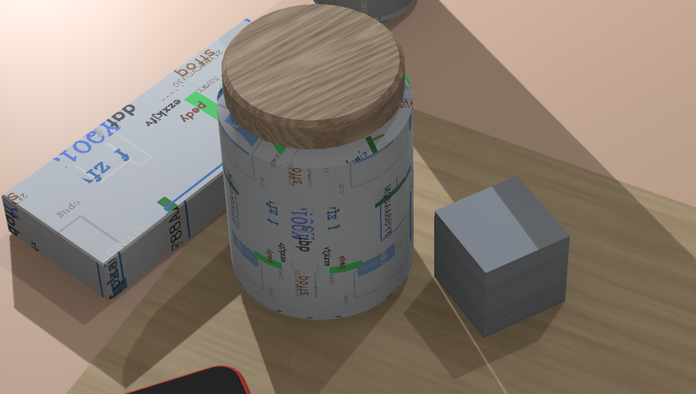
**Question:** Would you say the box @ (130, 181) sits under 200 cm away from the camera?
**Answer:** Yes

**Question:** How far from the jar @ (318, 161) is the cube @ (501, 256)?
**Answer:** 8.9 cm

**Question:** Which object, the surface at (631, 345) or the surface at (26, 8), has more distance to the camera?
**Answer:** The surface at (26, 8)

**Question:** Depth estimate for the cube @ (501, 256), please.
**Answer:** 81.7 cm

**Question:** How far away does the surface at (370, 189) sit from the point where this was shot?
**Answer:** 79.6 cm

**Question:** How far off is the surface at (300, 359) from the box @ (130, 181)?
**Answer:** 10.9 cm

